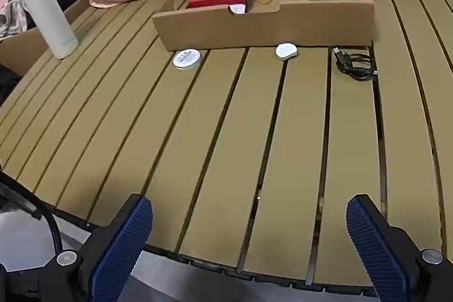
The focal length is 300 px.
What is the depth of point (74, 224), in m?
0.272
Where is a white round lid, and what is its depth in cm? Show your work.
Position in the image: (186, 57)
Opposite edges: (173, 63), (200, 54)
Size in pixels = √((200 - 173)² + (63 - 54)²) = 28 px
Actual size ≈ 4.0 cm
Distance = focal length · actual size / size in pixels = 300 · 4.0 / 28 = 42.9 cm
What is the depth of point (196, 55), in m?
0.398
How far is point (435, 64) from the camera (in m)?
0.325
